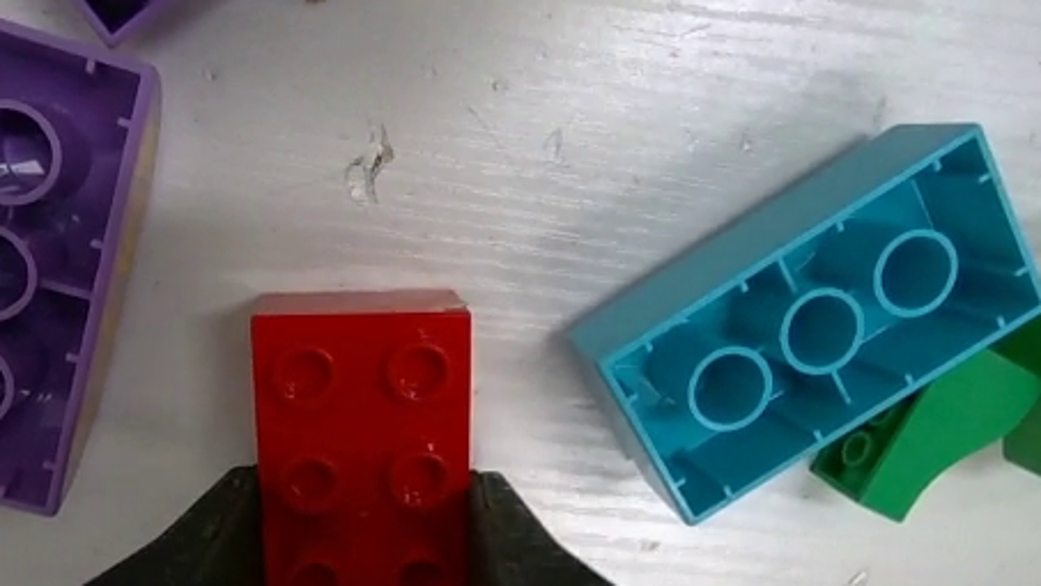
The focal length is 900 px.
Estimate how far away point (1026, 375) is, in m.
0.145
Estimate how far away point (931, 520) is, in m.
0.168
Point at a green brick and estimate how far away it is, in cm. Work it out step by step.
Pixel: (888, 460)
Edge pixels: (847, 494), (1035, 375)
Size in pixels = sqrt((1035 - 847)^2 + (494 - 375)^2) = 222 px
Real size: about 3.5 cm
Distance = focal length * real size / size in pixels = 900 * 3.5 / 222 = 14.2 cm
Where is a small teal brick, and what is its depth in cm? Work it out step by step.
Pixel: (883, 270)
Edge pixels: (755, 210), (880, 411)
Size in pixels = sqrt((880 - 755)^2 + (411 - 210)^2) = 237 px
Real size: about 3.6 cm
Distance = focal length * real size / size in pixels = 900 * 3.6 / 237 = 13.7 cm
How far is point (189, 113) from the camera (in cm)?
13.6
